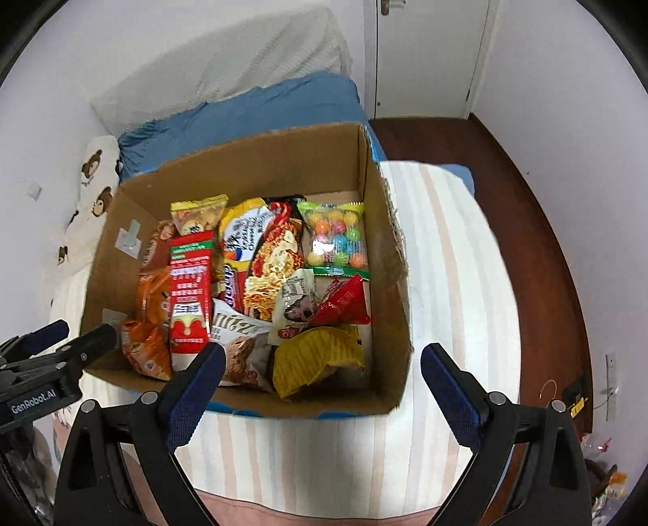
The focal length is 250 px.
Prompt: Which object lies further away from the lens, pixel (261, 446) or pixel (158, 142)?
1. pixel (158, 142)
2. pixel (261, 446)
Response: 1. pixel (158, 142)

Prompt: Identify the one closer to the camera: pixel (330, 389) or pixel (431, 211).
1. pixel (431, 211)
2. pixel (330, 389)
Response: 2. pixel (330, 389)

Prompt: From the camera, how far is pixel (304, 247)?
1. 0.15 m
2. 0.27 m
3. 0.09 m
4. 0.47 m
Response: 2. 0.27 m

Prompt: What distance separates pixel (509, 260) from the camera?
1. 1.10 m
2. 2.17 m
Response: 1. 1.10 m

